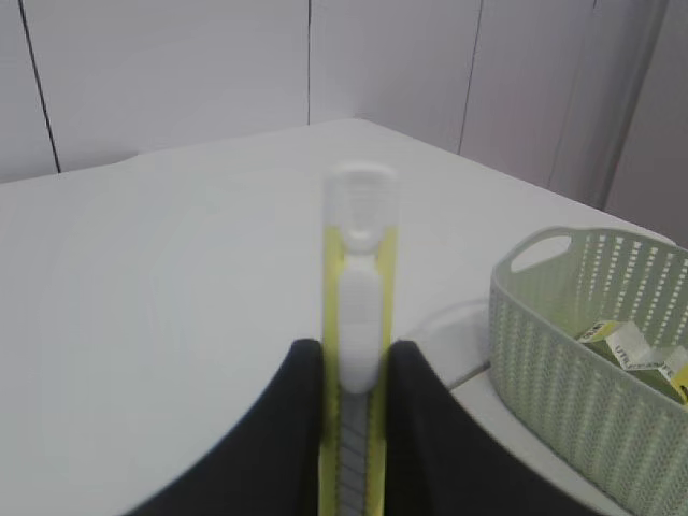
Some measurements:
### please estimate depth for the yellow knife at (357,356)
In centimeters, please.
Maybe 11 centimeters.

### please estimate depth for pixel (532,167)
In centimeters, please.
Maybe 141 centimeters.

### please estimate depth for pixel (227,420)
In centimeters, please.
Maybe 35 centimeters.

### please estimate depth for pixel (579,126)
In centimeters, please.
Maybe 146 centimeters.

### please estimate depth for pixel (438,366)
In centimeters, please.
Maybe 40 centimeters.

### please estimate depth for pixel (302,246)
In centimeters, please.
Maybe 56 centimeters.

